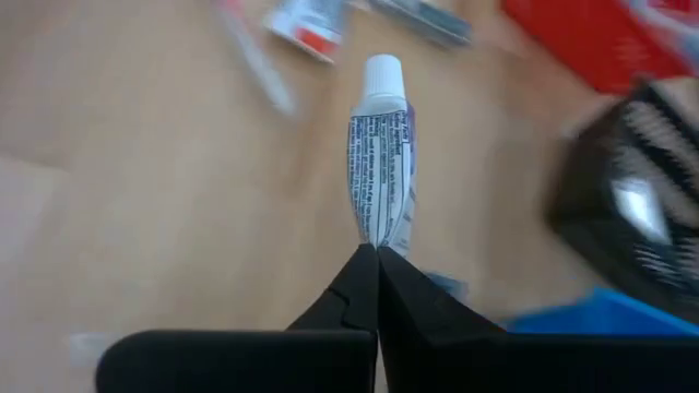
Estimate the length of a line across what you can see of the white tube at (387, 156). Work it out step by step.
True size ≈ 2.3 cm
Endpoints: (347, 156), (416, 156)
Apparent size = 416 − 347 = 69 px
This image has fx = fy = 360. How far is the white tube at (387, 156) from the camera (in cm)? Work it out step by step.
Distance from the camera = focal length × true size ÷ apparent size = 360 × 2.3 ÷ 69 = 12.0 cm
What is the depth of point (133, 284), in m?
0.133
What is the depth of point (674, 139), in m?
0.238
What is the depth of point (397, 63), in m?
0.131
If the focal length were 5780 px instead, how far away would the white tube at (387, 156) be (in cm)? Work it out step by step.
Distance from the camera = focal length × true size ÷ apparent size = 5780 × 2.3 ÷ 69 = 192.7 cm
